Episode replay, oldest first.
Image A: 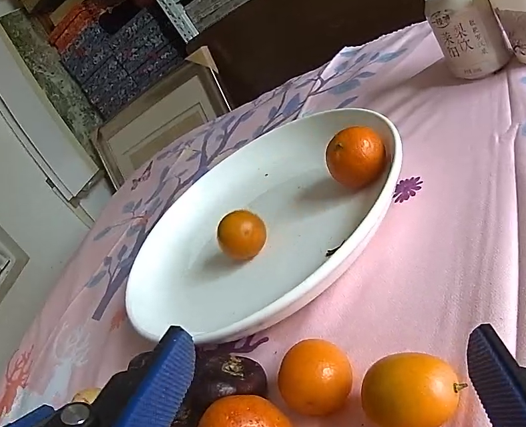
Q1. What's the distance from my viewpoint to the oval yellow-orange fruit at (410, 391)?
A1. 13.8 centimeters

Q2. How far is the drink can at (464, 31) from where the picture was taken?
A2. 30.7 centimeters

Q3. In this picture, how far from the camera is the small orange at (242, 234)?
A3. 30.5 centimeters

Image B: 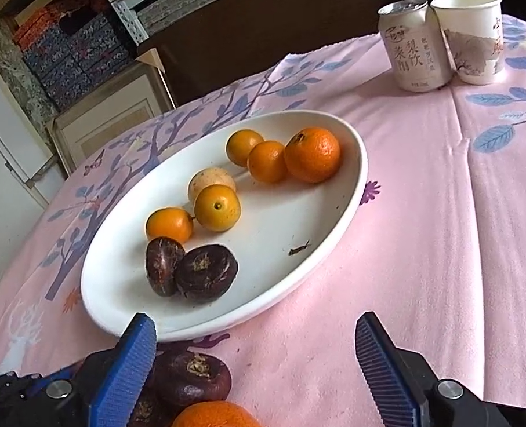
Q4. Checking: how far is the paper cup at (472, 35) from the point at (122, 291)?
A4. 38.4 centimeters

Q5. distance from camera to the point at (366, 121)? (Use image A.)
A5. 32.7 centimeters

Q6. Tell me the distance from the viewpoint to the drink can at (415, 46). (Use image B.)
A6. 29.6 centimeters

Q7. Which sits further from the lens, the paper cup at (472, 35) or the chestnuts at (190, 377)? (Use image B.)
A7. The paper cup

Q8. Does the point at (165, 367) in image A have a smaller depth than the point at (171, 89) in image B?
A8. Yes

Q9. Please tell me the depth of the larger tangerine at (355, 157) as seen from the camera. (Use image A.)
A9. 28.9 centimeters

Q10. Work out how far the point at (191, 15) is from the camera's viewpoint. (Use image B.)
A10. 106.0 centimeters

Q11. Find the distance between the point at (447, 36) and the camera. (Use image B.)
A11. 28.2 centimeters

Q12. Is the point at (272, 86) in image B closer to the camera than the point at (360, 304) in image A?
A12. No

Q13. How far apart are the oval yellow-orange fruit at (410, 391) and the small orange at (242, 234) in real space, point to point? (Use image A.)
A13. 18.8 centimeters

